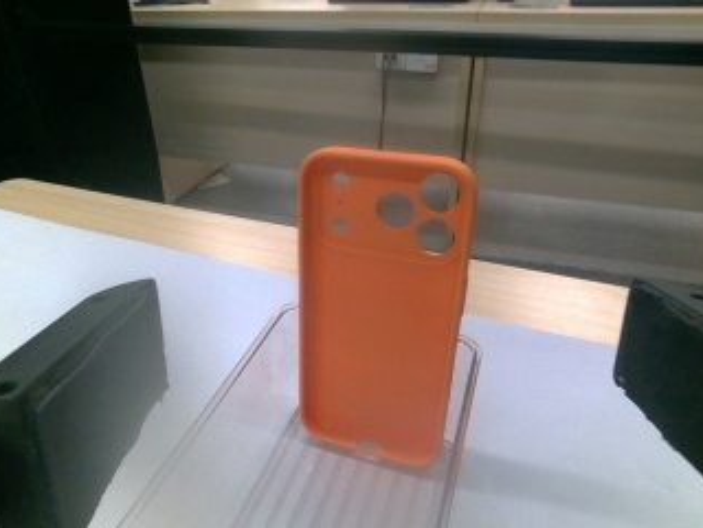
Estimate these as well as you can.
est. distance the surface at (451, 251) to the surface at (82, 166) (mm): 1435
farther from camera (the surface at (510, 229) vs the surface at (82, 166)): surface at (510, 229)
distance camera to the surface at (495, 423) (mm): 263
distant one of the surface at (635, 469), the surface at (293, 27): surface at (293, 27)
